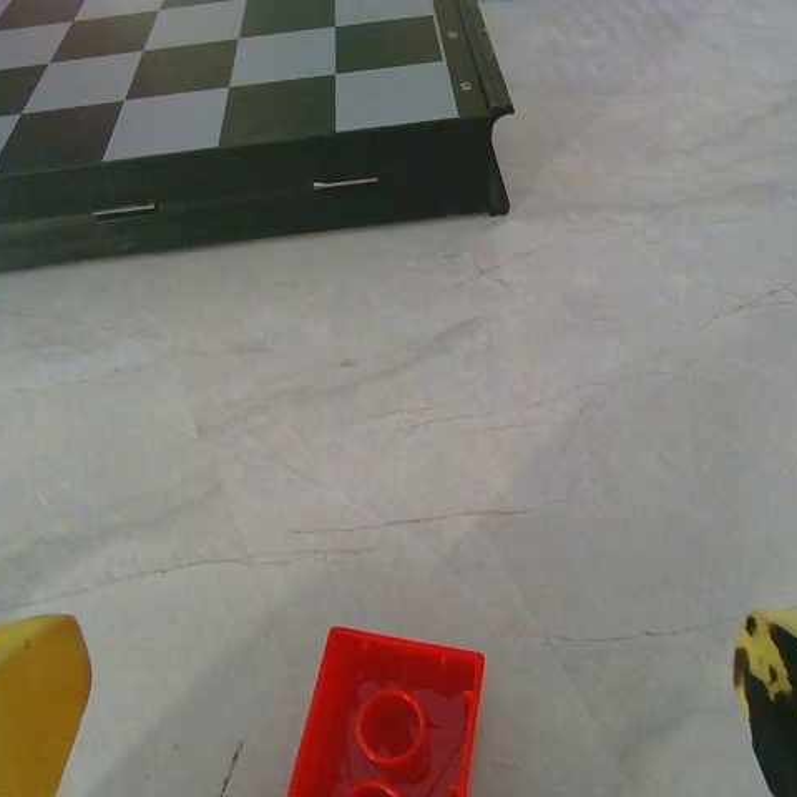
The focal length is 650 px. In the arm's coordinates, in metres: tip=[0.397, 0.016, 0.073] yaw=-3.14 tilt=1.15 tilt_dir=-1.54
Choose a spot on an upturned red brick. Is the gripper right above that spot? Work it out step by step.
Upturned red brick: pixel (387, 723)
Where the gripper would land: (424, 719)
Error right in the picture: about -0.007 m
Error up in the picture: about 0.000 m
Picture right, in the arm's axes = (cos(yaw), sin(yaw)) = (cos(-3.14), sin(-3.14)) = (-1.000, -0.002)
Picture up, in the arm's axes = (-sin(yaw), cos(yaw)) = (0.002, -1.000)
Move = error right * picture right + error up * picture up = -0.007 * (-1.000, -0.002) + 0.000 * (0.002, -1.000) = (0.007, 0.000) m
New position = tip + move = (0.397, 0.016) + (0.007, 0.000) = (0.404, 0.016) m
Distance to move = sqrt(0.007^2 + 0.000^2) = 0.007 m
Lined up (within 0.02 m)? 0.007 < 0.02, so yes
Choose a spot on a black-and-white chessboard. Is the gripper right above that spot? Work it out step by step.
Black-and-white chessboard: pixel (175, 98)
Where the gripper would land: (424, 719)
Error right in the picture: about -0.086 m
Error up in the picture: about 0.206 m
Picture right, in the arm's axes = (cos(yaw), sin(yaw)) = (cos(-3.14), sin(-3.14)) = (-1.000, -0.002)
Picture up, in the arm's axes = (-sin(yaw), cos(yaw)) = (0.002, -1.000)
Move = error right * picture right + error up * picture up = -0.086 * (-1.000, -0.002) + 0.206 * (0.002, -1.000) = (0.086, -0.206) m
New position = tip + move = (0.397, 0.016) + (0.086, -0.206) = (0.483, -0.190) m
Distance to move = sqrt(0.086^2 + (-0.206)^2) = 0.223 m
Lined up (within 0.02 m)? 0.223 >= 0.02, so no
